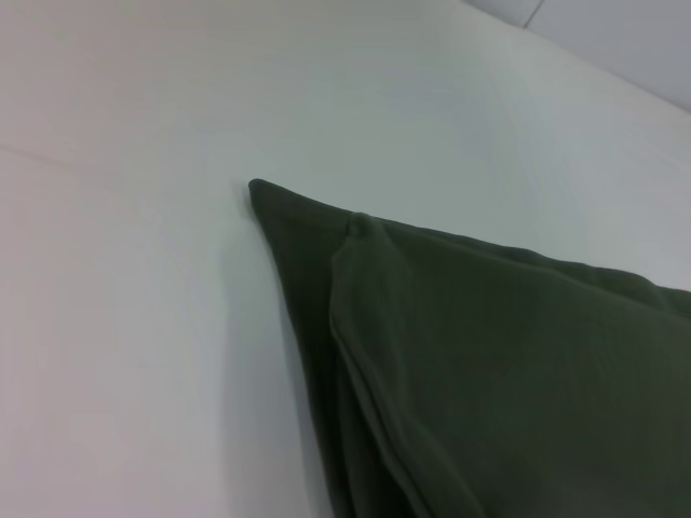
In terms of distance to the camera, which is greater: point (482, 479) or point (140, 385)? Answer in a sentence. From the camera's viewpoint, the farther of point (482, 479) and point (140, 385) is point (482, 479).
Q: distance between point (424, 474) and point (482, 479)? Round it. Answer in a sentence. Point (424, 474) and point (482, 479) are 3 centimeters apart.
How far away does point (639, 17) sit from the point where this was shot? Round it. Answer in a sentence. The distance between the lens and point (639, 17) is 90 centimeters.
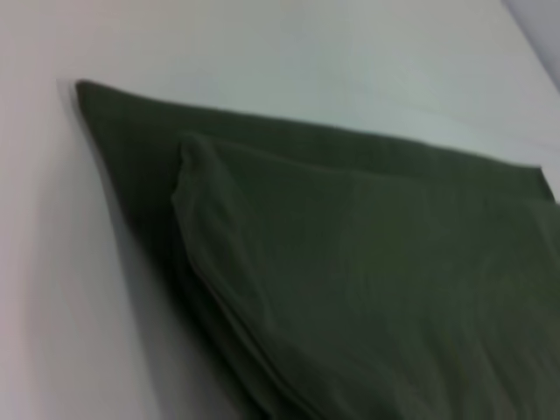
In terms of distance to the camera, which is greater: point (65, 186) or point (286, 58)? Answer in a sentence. From the camera's viewpoint, the farther of point (65, 186) and point (286, 58) is point (286, 58).
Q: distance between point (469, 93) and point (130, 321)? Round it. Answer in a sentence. Point (469, 93) and point (130, 321) are 51 centimeters apart.
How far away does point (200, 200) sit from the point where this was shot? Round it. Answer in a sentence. The distance between the lens and point (200, 200) is 28 centimeters.
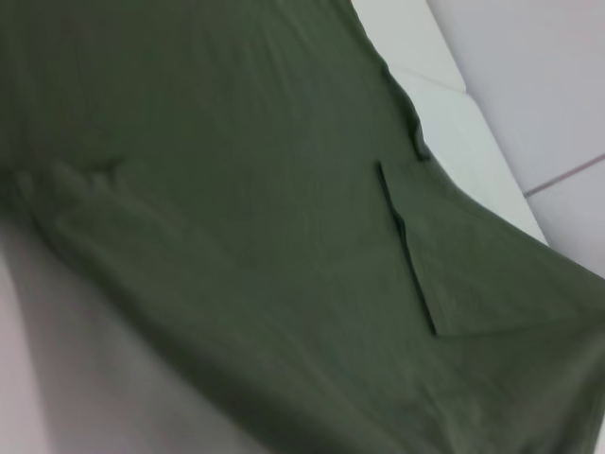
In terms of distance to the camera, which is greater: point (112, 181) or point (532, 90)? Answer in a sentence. From the camera's viewpoint, the farther of point (112, 181) and point (532, 90) is point (532, 90).
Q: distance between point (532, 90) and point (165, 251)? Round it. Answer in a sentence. Point (532, 90) and point (165, 251) are 73 centimeters apart.
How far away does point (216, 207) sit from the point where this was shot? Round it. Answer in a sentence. The distance between the lens and point (216, 207) is 36 centimeters.
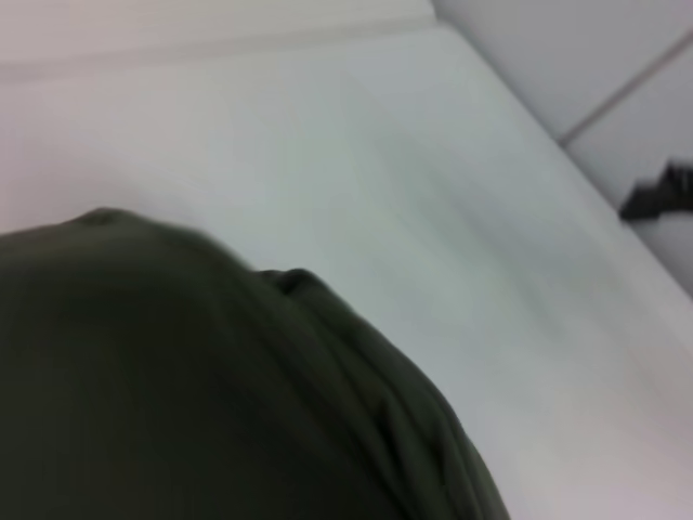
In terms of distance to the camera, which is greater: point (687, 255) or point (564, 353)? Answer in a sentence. From the camera's viewpoint, the farther of point (687, 255) and point (564, 353) is point (687, 255).
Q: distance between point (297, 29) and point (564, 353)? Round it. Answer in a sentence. Point (297, 29) and point (564, 353) are 31 centimeters apart.
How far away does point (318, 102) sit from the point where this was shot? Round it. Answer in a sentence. The distance between the lens and point (318, 102) is 48 centimeters.
